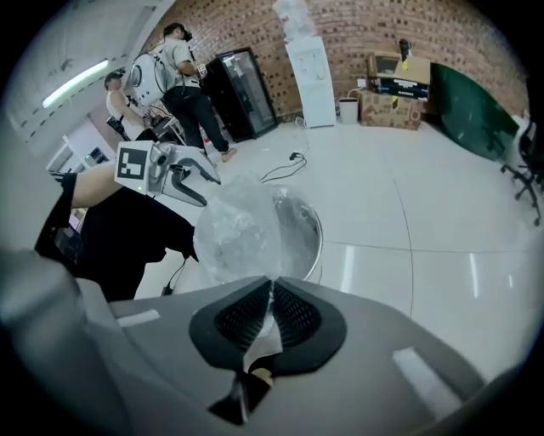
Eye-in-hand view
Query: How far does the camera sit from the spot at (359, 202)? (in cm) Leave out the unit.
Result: 54.3
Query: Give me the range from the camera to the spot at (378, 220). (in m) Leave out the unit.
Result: 0.460
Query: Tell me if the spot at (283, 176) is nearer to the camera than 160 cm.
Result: Yes.
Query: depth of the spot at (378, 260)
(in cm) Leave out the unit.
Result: 38.1
